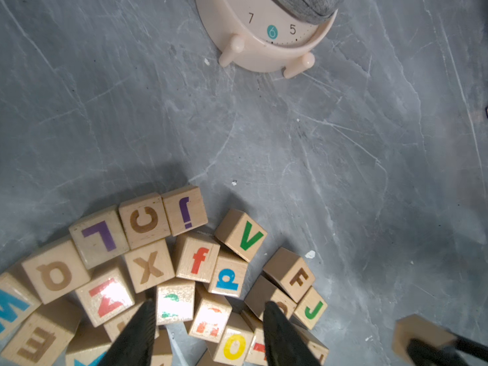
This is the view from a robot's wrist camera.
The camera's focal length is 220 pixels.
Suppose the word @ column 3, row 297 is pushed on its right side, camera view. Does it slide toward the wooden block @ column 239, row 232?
no
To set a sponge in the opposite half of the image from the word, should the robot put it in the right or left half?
right
